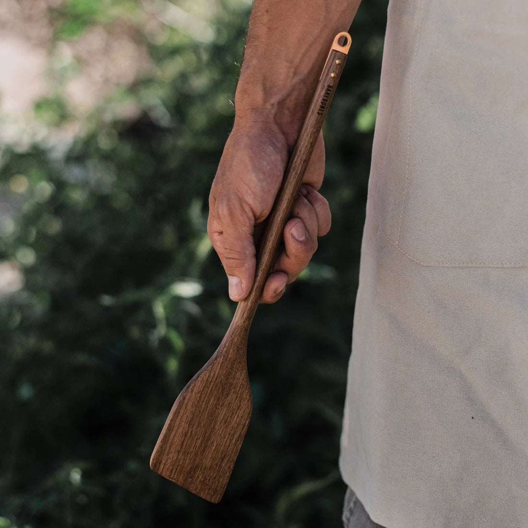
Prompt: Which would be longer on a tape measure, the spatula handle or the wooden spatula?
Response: The wooden spatula is the larger one.

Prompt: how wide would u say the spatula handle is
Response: I'd put it at 1.1 centimetres.

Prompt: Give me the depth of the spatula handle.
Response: It's 70.5 centimetres away.

